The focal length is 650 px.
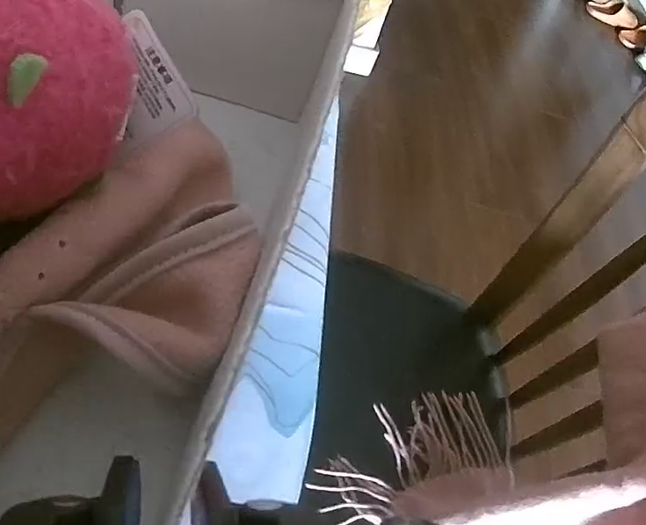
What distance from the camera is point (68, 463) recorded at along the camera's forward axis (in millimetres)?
203

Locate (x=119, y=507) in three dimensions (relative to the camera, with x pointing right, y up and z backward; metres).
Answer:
(-0.031, -0.039, -0.095)

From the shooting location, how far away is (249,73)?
1.009 feet

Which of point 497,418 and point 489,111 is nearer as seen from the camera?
point 497,418

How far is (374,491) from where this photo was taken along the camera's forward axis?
558 mm

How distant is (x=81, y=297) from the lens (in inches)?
7.55

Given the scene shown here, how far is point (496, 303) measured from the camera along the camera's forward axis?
2.274 ft

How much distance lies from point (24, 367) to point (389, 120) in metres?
1.393

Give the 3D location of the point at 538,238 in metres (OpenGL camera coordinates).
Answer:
(0.213, 0.026, -0.620)

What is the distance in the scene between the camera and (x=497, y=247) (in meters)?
1.359

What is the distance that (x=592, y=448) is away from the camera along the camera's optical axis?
21.50 inches

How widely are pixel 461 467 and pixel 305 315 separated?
0.382 m

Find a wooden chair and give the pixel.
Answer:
[620,213]

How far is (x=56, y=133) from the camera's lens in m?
0.158

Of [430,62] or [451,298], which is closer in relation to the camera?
[451,298]

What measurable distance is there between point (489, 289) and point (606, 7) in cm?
201.1

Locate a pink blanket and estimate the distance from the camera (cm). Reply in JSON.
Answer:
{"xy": [128, 267], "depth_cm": 19.7}

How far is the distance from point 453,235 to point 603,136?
0.755 metres
